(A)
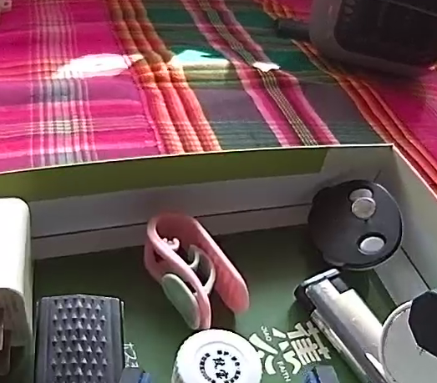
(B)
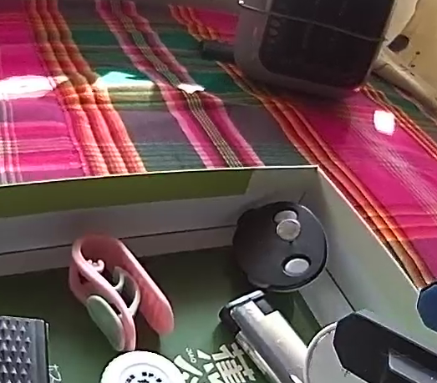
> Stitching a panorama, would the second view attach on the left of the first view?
no
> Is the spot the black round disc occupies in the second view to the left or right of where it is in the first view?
left
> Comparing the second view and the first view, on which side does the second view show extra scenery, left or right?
right
